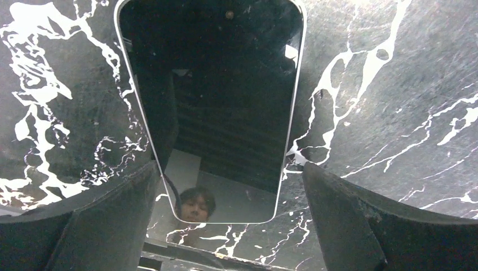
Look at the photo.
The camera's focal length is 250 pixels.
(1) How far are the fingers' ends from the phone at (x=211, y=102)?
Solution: 1.8 inches.
